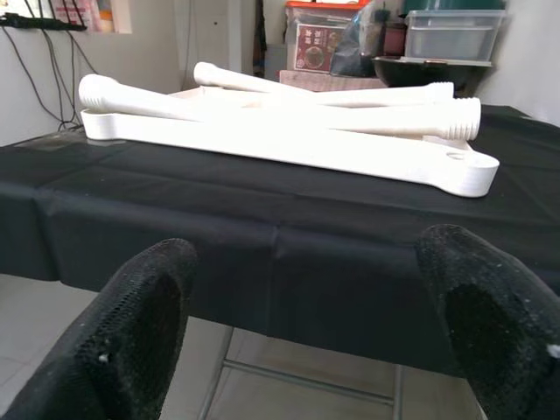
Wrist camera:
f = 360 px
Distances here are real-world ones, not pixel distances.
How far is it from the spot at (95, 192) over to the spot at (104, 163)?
About 3.5in.
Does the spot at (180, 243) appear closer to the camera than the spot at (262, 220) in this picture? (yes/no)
Yes.
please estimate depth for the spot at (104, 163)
About 15.5in.
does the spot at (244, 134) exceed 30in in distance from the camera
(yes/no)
No.
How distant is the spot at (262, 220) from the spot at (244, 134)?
About 7.1in.
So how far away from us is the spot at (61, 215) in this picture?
About 11.9in.
